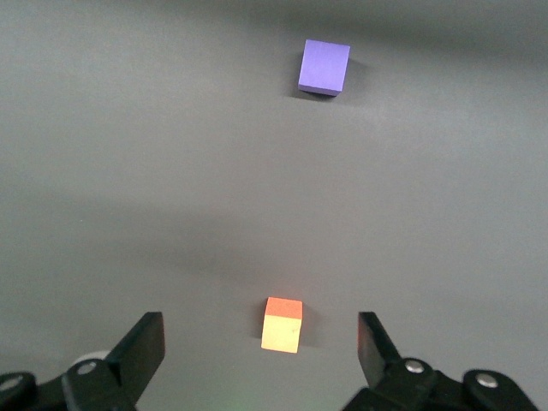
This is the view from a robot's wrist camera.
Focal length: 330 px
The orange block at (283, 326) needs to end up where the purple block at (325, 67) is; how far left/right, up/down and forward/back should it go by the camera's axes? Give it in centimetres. right 5.7, up 39.1, back 7.6
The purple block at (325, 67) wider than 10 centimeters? no
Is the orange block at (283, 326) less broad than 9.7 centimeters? yes
